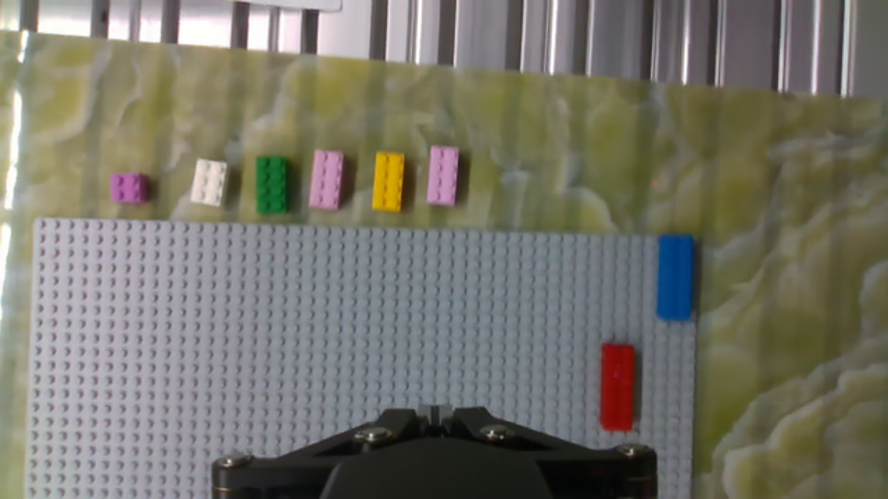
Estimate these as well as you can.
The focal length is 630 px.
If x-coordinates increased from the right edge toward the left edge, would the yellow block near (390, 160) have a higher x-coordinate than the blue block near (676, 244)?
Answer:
yes
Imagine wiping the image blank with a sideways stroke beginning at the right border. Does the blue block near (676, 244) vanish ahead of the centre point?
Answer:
yes
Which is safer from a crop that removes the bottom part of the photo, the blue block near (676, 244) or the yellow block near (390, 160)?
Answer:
the yellow block
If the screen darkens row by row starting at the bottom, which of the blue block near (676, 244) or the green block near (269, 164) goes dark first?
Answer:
the blue block
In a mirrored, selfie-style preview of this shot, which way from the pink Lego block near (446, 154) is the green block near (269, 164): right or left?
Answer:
right
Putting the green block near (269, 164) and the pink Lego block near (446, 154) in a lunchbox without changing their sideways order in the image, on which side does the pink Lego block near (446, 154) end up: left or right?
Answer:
right
